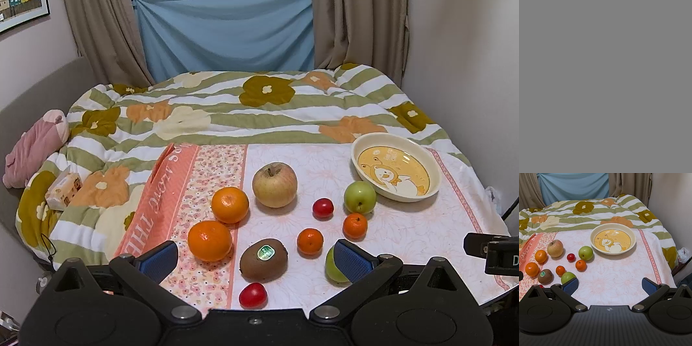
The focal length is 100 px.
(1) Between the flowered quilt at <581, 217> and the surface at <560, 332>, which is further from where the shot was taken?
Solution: flowered quilt at <581, 217>
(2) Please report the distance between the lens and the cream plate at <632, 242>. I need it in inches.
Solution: 16.0
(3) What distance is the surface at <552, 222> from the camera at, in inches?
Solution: 34.4
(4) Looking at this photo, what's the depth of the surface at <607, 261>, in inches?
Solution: 14.8
